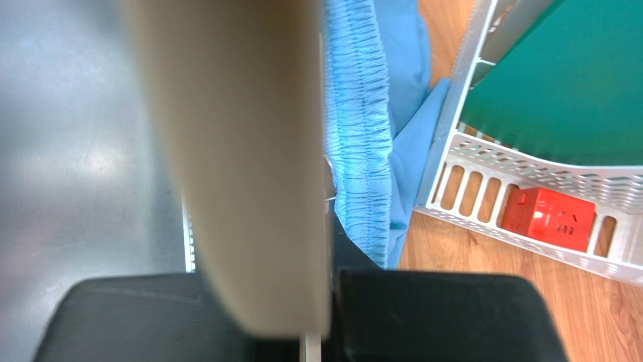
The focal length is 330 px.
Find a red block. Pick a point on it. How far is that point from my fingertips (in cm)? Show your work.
Where the fingertips would meet: at (315, 217), depth: about 14.9 cm
Red block: at (550, 216), depth: about 33.7 cm
Forward = object depth - fingertip depth = 33.7 - 14.9 = 18.8 cm
Right of the fingertips: about 24.6 cm
Down from the fingertips: about 2.2 cm
Total distance = sqrt(forward^2 + right^2 + down^2) = sqrt(18.8^2 + 24.6^2 + 2.2^2) = 31.0 cm
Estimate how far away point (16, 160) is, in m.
0.45
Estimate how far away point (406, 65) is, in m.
0.40
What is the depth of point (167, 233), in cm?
42.3
